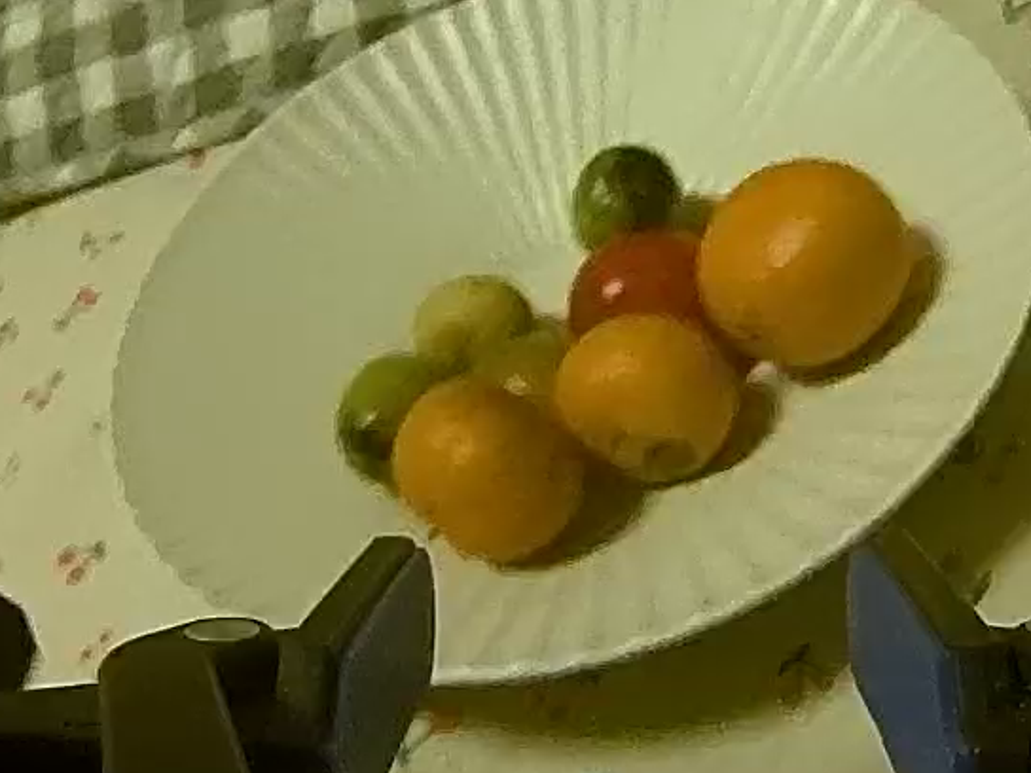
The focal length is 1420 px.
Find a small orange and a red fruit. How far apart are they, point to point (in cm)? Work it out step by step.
Small orange: at (804, 264), depth ≈ 26.8 cm
Red fruit: at (635, 273), depth ≈ 29.4 cm
Offset in the image plane ≈ 3.2 cm
Depth offset = 29.4 − 26.8 = 2.6 cm
Distance = √(offset in the image plane² + depth offset²) = √(3.2² + 2.6²) = 4.1 cm
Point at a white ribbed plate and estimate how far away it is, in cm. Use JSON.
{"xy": [434, 154], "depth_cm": 36.5}
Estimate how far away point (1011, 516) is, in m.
0.262
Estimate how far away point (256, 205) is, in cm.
35.2
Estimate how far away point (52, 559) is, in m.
0.341
